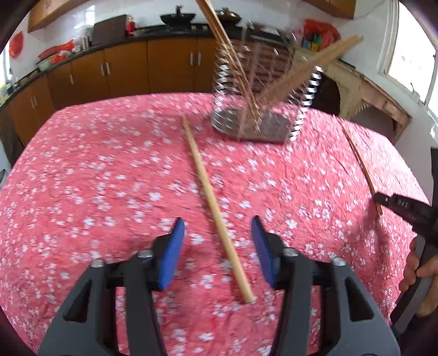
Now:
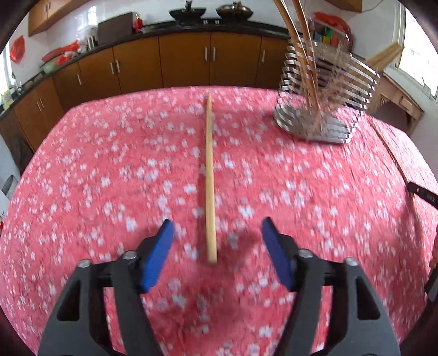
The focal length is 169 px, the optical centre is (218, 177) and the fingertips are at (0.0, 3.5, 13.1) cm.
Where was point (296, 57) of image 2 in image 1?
[224, 55]
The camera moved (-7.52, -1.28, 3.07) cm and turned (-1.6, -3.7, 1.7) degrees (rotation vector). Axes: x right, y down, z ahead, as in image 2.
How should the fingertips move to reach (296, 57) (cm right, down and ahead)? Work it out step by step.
Match in image 1: (224, 55)
Lens distortion: too large to triangulate
Depth ≈ 14.7 cm
Right of the camera ≈ 9.2 cm
Down from the camera ≈ -14.4 cm
From the fingertips = (right, down, depth) - fingertips = (9.2, -14.4, 14.7) - (0.0, 3.5, 13.1) = (9.2, -17.9, 1.6) cm
Would closing now pinch that exact spot? no
